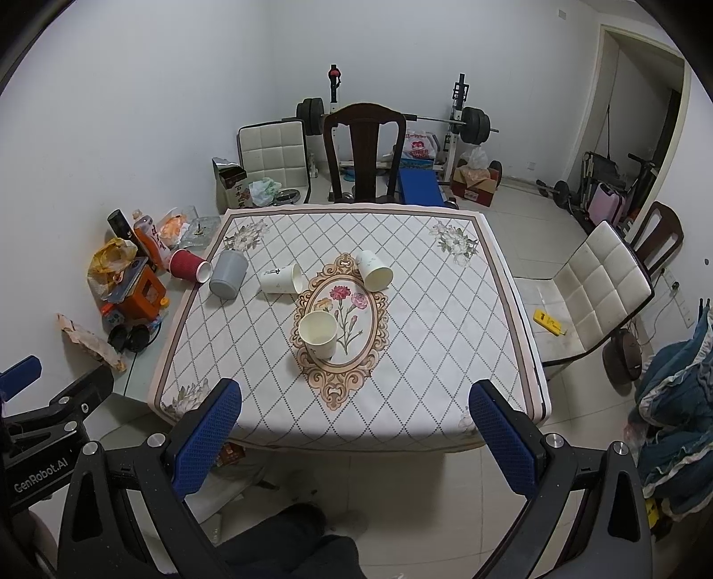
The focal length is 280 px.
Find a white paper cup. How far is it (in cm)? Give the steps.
Pixel: (317, 326)
Edge pixels: (299, 335), (336, 335)
Size in pixels = 336 - 299 = 37 px
Physical size ≈ 7.1 cm
Distance from the camera = focal length · physical size / size in pixels = 280 · 7.1 / 37 = 53.7 cm
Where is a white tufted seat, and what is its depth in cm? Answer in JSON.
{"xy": [575, 296], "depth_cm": 90.4}
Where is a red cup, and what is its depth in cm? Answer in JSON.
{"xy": [184, 266], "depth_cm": 64.8}
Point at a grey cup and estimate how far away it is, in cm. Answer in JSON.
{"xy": [228, 272], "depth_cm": 62.2}
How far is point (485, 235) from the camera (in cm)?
78.9
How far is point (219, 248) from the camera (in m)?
0.777
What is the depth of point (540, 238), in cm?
188.1
